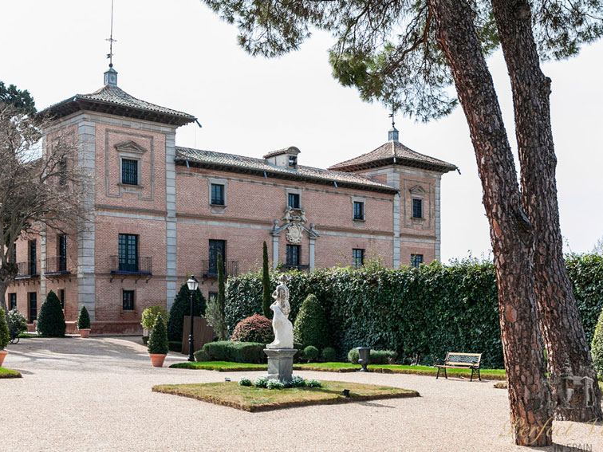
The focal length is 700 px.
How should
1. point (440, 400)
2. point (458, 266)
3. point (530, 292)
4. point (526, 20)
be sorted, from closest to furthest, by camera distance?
point (530, 292)
point (526, 20)
point (440, 400)
point (458, 266)

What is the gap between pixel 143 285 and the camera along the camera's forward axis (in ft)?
99.8

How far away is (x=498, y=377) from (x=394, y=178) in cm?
2575

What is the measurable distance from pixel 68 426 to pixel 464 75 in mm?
6384

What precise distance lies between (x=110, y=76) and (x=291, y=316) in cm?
1646

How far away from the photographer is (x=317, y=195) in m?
36.8

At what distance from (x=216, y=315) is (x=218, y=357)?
4579 mm

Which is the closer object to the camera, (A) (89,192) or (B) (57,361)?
(B) (57,361)

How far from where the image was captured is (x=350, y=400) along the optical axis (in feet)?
36.5

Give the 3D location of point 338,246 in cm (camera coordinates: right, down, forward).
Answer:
(198, 111, 3761)

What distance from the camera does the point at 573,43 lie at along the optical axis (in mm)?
12731

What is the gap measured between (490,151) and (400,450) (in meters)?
3.45

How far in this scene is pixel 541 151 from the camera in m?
9.72

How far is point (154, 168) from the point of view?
31.1m

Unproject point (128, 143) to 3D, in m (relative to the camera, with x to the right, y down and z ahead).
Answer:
(-7.44, -3.57, 30.39)

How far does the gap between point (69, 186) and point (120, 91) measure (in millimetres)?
6005

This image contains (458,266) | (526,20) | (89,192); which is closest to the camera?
(526,20)

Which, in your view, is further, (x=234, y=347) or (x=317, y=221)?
(x=317, y=221)

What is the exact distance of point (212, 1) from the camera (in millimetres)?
12008

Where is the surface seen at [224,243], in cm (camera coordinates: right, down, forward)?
(-365, 83, 3345)

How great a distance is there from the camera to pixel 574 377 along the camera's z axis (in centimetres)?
940

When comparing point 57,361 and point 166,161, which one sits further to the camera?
point 166,161

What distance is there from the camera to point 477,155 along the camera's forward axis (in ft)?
26.4
